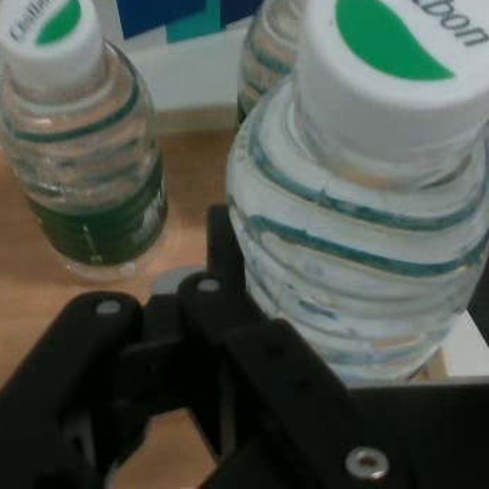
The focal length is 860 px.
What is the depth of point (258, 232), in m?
0.161
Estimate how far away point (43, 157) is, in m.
0.317
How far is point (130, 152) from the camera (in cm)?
33.2
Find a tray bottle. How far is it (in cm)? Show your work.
Position in the image: (77, 137)
Edge pixels: (0, 136), (154, 115)
Span in pixels = √((154 - 0)² + (136 - 115)²) = 155 px
Physical span ≈ 5.9 cm
Distance from the camera = focal length · physical span / span in pixels = 860 · 5.9 / 155 = 32.7 cm
